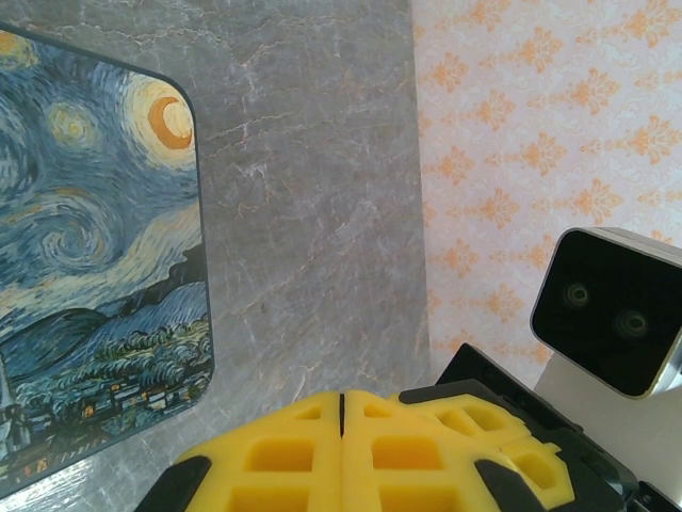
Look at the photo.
the box located at (97, 268) depth estimate: 13.4 centimetres
true distance the point at (454, 230) to the box located at (97, 268): 58.0 centimetres
depth of the point at (25, 227): 11.7 centimetres
